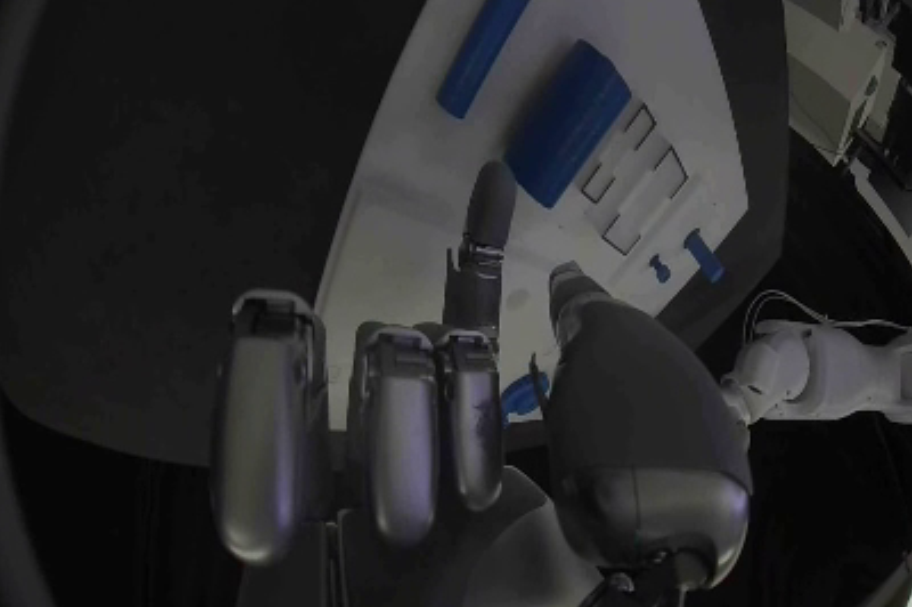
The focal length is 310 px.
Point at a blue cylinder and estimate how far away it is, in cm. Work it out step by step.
Location: (587, 94)
Edge pixels: (522, 186), (610, 61)
Size in pixels = sqrt((610 - 522)^2 + (186 - 61)^2) = 153 px
Real size ≈ 5.9 cm
Distance from the camera = focal length * real size / size in pixels = 310 * 5.9 / 153 = 12.0 cm
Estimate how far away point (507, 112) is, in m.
0.139
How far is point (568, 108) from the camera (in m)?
0.120
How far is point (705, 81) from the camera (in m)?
0.165
